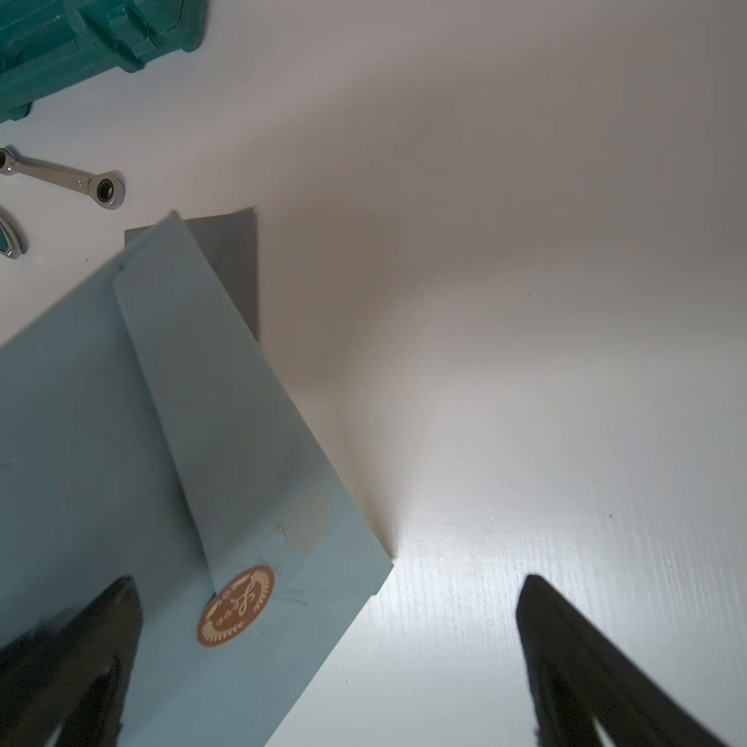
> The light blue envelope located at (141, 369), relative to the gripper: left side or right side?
Left
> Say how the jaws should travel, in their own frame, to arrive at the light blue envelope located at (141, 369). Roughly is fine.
4 cm to the left, then 5 cm up, then 2 cm forward
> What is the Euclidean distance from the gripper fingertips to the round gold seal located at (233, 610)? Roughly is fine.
6 cm
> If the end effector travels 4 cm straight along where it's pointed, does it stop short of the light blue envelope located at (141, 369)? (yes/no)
No
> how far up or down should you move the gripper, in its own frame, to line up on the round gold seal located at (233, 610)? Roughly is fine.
4 cm down
